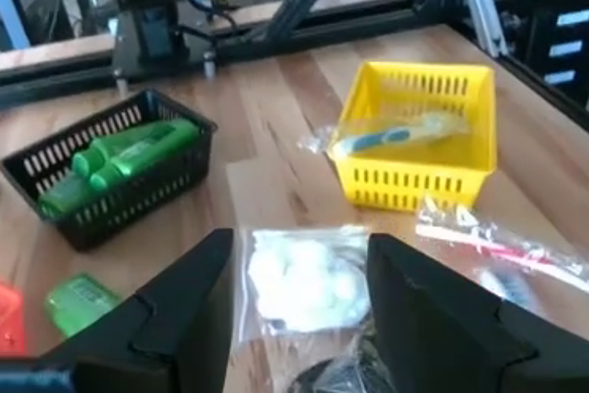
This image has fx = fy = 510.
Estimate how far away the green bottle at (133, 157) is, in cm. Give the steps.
True span ≈ 9.6 cm
Endpoints: (91, 181), (193, 124)
Span in pixels = √((193 − 91)² + (181 − 124)²) = 117 px
Depth = focal length × true span ÷ span in pixels = 510 × 9.6 ÷ 117 = 41.8 cm
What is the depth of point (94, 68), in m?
0.641
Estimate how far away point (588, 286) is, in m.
0.292
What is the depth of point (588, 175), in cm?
40.0
